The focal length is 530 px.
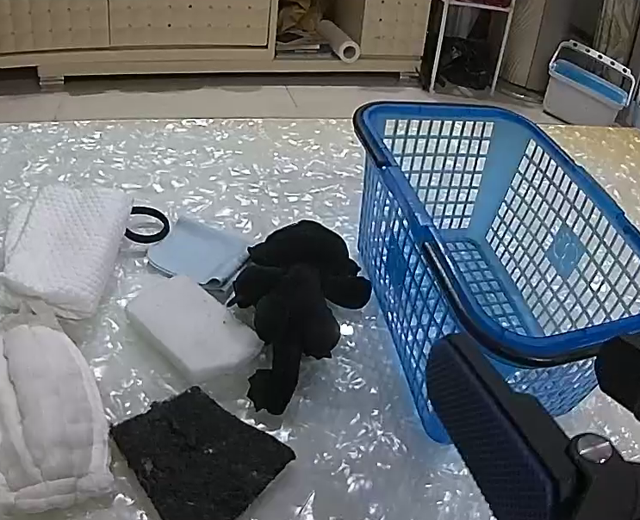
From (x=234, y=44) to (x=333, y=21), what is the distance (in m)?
0.488

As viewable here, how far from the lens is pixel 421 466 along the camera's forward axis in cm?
32.5

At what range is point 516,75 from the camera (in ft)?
6.373

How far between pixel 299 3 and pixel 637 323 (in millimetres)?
1798

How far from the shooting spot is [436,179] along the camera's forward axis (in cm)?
46.0

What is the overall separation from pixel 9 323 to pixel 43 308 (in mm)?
38

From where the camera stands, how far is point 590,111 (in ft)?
5.795

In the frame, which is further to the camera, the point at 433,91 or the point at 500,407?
the point at 433,91

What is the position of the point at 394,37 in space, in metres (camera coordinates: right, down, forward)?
(0.294, -0.775, 1.763)

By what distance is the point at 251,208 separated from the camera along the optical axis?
1.645 ft

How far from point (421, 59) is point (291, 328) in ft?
5.770

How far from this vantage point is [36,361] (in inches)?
11.79

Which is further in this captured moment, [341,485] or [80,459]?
[341,485]

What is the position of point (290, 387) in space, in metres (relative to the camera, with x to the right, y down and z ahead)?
(-0.017, 0.083, 0.337)

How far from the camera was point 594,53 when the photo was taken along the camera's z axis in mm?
1796

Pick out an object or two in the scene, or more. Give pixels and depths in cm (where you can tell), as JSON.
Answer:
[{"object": "black hair ring", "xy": [146, 222]}, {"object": "white sponge block", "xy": [193, 330], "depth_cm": 35.5}, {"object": "white textured towel", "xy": [68, 248], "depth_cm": 36.8}, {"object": "light blue cloth", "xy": [197, 256], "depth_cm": 43.0}, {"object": "folded white cloth", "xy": [42, 416], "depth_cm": 27.1}, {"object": "black plush toy", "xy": [296, 300], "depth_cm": 35.6}]

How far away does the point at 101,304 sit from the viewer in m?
0.379

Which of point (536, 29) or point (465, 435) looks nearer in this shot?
point (465, 435)
